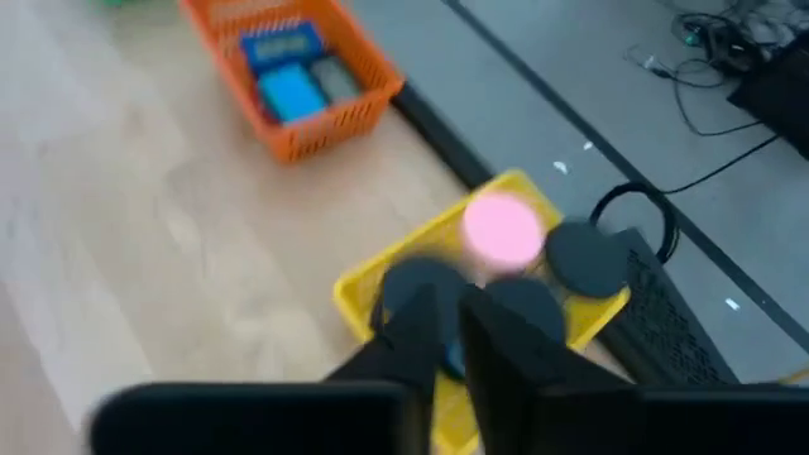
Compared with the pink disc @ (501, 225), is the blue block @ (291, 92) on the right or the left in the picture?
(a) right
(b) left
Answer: b
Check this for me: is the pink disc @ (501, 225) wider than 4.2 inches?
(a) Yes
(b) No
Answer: b
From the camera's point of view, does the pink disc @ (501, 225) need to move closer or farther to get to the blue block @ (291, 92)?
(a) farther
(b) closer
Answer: a
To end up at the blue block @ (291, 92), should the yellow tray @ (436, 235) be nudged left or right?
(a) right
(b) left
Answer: b
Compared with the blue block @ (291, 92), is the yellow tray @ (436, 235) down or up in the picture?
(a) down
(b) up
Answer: a
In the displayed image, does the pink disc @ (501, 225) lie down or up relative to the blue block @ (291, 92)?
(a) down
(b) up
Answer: a
